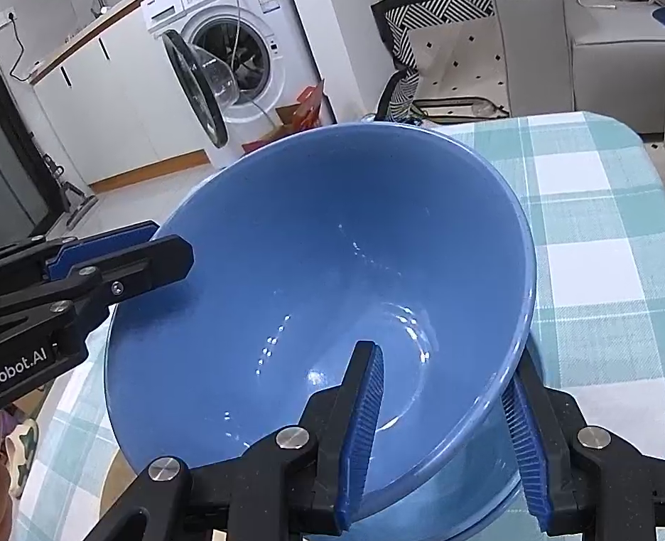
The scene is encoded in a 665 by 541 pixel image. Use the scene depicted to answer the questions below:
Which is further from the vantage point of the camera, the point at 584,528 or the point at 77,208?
the point at 77,208

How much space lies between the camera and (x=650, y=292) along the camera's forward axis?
274 mm

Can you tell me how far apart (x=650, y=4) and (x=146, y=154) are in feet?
7.61

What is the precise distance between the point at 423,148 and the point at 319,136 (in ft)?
0.17

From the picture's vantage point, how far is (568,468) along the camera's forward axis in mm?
65

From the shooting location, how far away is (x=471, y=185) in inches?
5.94

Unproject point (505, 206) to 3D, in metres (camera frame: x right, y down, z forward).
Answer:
(0.055, -0.021, 0.132)

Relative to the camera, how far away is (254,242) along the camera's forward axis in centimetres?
21.5

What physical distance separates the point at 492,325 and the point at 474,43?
73.92 inches

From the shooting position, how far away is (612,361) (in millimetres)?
255

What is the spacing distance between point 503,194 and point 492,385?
0.07 meters

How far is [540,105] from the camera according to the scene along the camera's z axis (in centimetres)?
104.7

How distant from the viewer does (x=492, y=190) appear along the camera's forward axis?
0.14m

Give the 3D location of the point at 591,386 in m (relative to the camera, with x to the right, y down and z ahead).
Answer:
(0.172, 0.083, 0.252)

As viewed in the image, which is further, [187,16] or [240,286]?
[187,16]

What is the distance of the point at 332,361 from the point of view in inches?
8.16

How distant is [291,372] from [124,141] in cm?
228.6

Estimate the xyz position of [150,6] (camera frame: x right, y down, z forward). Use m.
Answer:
(-0.771, -0.969, 1.355)

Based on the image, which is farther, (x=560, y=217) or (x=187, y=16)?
(x=187, y=16)

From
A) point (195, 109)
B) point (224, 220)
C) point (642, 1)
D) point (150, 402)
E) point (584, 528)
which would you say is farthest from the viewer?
point (195, 109)

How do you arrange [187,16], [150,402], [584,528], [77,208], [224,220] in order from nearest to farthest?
[584,528] → [150,402] → [224,220] → [187,16] → [77,208]

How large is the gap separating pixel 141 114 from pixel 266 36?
89.2 cm

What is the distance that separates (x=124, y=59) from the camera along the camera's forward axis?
1669mm
